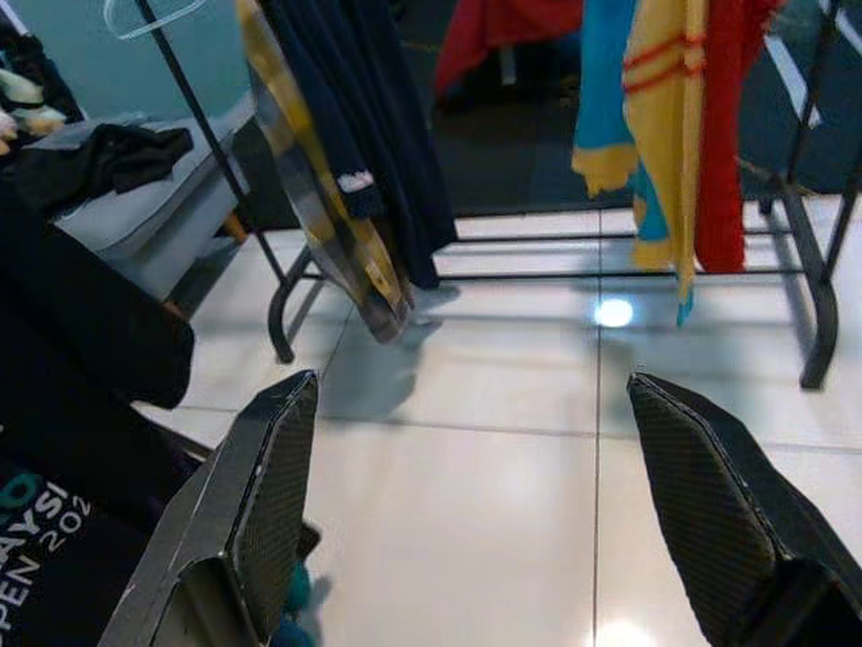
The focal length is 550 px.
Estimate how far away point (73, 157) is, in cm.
109.3
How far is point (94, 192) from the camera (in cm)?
109.9
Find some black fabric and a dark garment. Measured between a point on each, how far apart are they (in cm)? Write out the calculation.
Black fabric: at (109, 326), depth ≈ 43.2 cm
Dark garment: at (121, 158), depth ≈ 112.3 cm
Offset in the image plane ≈ 50.2 cm
Depth offset = 112.3 - 43.2 = 69.1 cm
Distance = √(offset in the image plane² + depth offset²) = √(50.2² + 69.1²) = 85.4 cm
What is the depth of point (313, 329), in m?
1.153
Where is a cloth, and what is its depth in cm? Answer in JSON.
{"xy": [348, 250], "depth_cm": 80.3}
